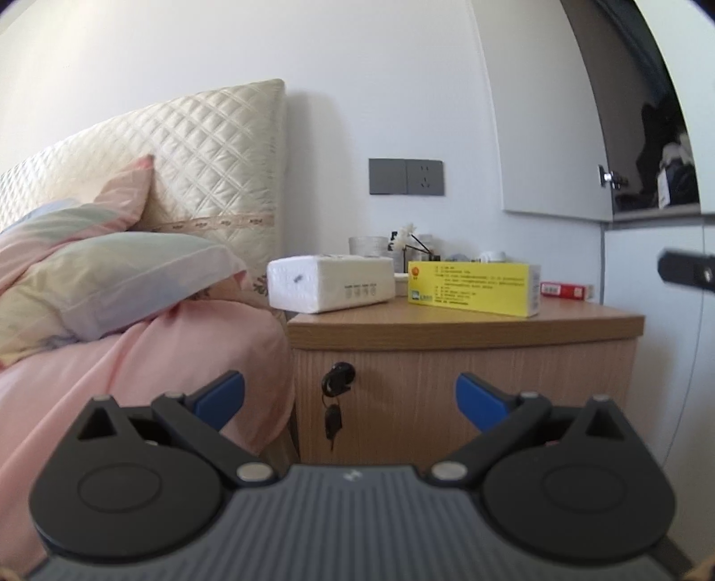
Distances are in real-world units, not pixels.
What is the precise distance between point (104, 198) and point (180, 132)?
21.8cm

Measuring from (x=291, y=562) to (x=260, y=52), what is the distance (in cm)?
96.6

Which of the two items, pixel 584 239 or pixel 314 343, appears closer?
pixel 314 343

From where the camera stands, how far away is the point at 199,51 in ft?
2.192

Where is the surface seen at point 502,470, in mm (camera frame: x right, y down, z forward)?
(30, 35, 56)

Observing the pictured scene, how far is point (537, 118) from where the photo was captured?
65.1 cm

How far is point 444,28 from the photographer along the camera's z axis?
0.648 meters

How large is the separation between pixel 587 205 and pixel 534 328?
637 millimetres

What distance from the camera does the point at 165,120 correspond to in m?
0.582

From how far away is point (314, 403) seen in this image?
0.309 meters

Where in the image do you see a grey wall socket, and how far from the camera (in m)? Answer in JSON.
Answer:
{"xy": [405, 177], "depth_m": 0.709}

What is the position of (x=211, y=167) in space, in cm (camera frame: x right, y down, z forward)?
(-28.7, -25.9, 58.1)

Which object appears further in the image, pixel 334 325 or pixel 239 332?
pixel 239 332

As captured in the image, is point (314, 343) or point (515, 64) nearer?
point (314, 343)

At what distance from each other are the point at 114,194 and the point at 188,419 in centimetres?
64.7

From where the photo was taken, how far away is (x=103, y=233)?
0.409 metres

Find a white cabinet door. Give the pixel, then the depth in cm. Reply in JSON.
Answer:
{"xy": [550, 134], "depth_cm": 65.4}

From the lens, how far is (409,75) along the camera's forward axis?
675mm

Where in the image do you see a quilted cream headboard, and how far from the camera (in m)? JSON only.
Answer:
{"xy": [188, 148], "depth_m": 0.580}

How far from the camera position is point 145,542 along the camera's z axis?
3.4cm
